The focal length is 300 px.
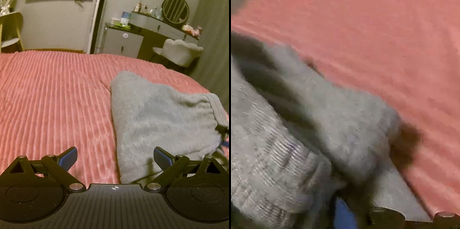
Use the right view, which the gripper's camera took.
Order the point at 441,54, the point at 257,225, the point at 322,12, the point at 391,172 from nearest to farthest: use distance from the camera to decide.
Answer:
the point at 257,225
the point at 391,172
the point at 441,54
the point at 322,12

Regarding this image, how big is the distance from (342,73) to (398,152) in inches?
3.78

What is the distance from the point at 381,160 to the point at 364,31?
0.16 m

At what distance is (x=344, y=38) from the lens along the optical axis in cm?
28.9

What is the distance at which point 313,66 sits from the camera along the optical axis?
28.3cm

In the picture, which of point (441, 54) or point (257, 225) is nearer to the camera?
point (257, 225)

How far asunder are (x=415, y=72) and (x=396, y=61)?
22mm

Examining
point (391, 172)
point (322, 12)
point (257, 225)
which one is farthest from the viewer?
point (322, 12)

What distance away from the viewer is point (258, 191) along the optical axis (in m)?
0.13

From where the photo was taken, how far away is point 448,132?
0.18 m

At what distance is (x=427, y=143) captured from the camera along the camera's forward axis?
18.3 centimetres

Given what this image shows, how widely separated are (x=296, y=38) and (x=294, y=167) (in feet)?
0.75

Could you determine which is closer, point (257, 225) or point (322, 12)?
point (257, 225)

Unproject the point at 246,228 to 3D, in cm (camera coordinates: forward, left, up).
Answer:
(12.3, 4.2, -4.9)

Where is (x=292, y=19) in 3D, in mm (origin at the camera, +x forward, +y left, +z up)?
(366, 62, 117)

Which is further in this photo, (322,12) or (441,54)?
(322,12)

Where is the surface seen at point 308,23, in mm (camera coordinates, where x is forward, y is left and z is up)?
(339, 39, 103)

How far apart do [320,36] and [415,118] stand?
155 mm

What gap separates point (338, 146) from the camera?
152mm

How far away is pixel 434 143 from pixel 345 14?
189mm

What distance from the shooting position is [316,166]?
0.427 feet

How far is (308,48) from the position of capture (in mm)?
307

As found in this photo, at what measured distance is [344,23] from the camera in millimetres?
305
